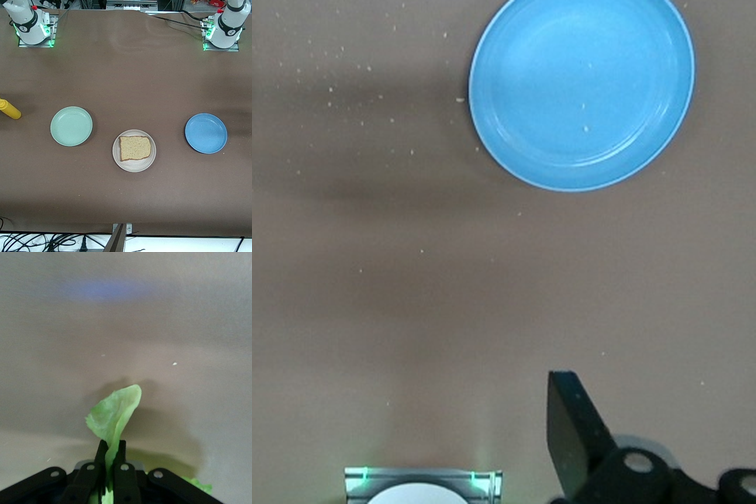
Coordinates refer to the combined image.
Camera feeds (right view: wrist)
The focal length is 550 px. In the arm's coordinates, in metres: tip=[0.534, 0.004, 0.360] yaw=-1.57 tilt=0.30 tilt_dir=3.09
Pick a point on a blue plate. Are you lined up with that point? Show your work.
Blue plate: at (583, 79)
Where the gripper would land: (416, 93)
Error right in the picture ≈ 0.152 m
Error up in the picture ≈ 0.012 m
Picture right, in the arm's axes = (cos(yaw), sin(yaw)) = (cos(-1.57), sin(-1.57)) = (0.001, -1.000)
Picture up, in the arm's axes = (-sin(yaw), cos(yaw)) = (1.000, 0.001)
Move = error right * picture right + error up * picture up = 0.152 * (0.001, -1.000) + 0.012 * (1.000, 0.001) = (0.012, -0.152) m
New position = tip + move = (0.534, 0.004) + (0.012, -0.152) = (0.546, -0.148) m
Length of the move = sqrt(0.012^2 + (-0.152)^2) = 0.152 m
Lined up (within 0.02 m)? 0.152 >= 0.02, so no
